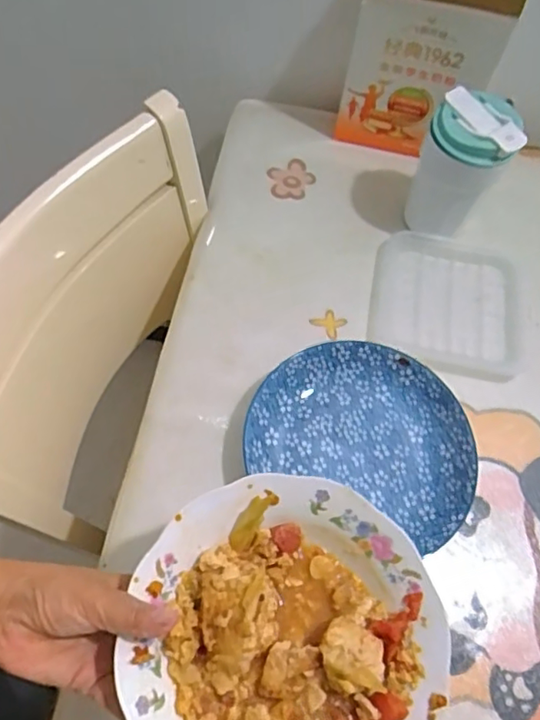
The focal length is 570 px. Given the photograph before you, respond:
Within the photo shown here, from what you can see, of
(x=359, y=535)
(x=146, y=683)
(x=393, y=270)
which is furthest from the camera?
(x=393, y=270)

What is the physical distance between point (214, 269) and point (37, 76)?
301 mm

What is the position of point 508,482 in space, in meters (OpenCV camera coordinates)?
(0.219, 0.113, 0.531)

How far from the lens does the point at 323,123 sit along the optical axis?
718 mm

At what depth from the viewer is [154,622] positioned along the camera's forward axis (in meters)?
0.33

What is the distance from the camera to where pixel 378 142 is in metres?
0.69

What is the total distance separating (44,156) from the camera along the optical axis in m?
0.81

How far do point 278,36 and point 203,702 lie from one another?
68.0cm

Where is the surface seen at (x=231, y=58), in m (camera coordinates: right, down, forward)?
(-0.048, -0.375, 0.697)

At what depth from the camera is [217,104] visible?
79.8 centimetres

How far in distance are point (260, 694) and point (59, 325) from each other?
0.39 m

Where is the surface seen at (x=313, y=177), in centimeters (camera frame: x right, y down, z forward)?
(5.2, -22.3, 68.9)

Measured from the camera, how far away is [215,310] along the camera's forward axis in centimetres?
59.7

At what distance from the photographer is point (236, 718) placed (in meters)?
0.35

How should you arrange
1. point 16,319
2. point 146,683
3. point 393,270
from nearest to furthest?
point 146,683 → point 16,319 → point 393,270

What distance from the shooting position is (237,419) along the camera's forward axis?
1.795 ft

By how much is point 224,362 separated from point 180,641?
0.900 feet

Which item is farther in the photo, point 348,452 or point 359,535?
point 348,452

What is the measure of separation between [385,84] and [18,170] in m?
0.53

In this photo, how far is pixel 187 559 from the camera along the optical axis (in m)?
0.37

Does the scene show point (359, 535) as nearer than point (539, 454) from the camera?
Yes

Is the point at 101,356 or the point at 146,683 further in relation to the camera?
the point at 101,356

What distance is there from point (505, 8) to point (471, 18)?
0.101 feet
